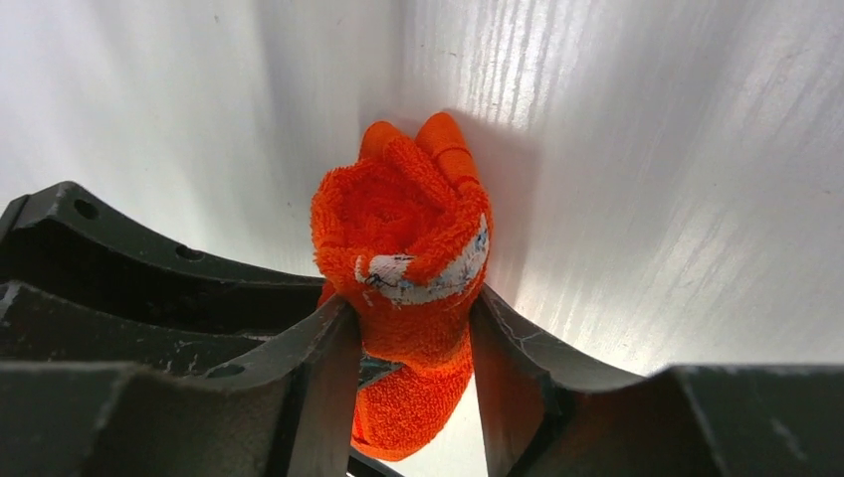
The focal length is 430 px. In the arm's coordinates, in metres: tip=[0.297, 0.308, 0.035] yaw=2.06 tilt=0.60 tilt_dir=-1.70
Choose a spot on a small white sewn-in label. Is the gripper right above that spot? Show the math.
Small white sewn-in label: at (428, 291)
Going straight down, the gripper lands at: (415, 288)
Offset right in the image ≈ 0.018 m
Offset up in the image ≈ 0.022 m
Image right, in the arm's axes = (cos(yaw), sin(yaw)) = (cos(2.06), sin(2.06)) = (-0.470, 0.883)
Image up, in the arm's axes = (-sin(yaw), cos(yaw)) = (-0.883, -0.470)
Move = offset right * image right + offset up * image up = 0.018 * (-0.470, 0.883) + 0.022 * (-0.883, -0.470) = (-0.028, 0.006) m
Target = tip + move = (0.297, 0.308) + (-0.028, 0.006) = (0.269, 0.314) m
Length of the move = sqrt((-0.028)^2 + 0.006^2) = 0.029 m
Lined up (within 0.02 m)? 0.029 >= 0.02, so no
